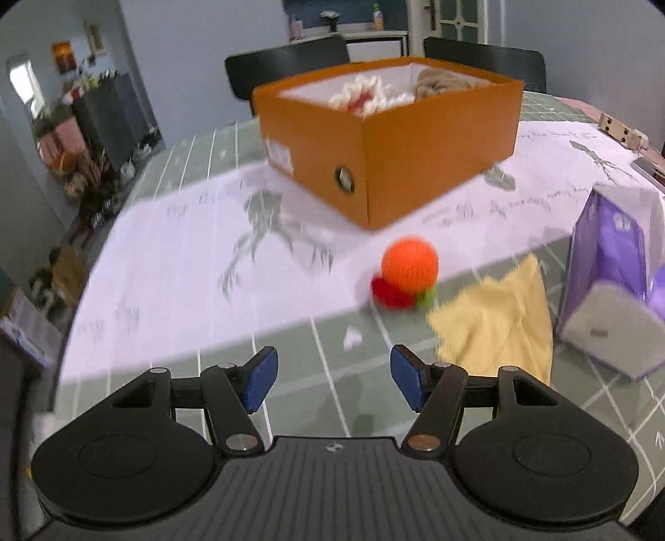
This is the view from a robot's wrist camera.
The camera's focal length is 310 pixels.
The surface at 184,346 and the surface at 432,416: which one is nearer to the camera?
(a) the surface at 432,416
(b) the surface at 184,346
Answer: a
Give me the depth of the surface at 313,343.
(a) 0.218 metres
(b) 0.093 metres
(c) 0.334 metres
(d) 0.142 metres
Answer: a
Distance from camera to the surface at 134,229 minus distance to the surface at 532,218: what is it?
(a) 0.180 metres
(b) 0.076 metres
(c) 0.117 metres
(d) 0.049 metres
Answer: b
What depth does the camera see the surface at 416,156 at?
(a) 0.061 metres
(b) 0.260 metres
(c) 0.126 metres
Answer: b
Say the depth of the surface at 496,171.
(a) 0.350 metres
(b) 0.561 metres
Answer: a
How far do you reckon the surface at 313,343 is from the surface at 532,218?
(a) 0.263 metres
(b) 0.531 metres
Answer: a
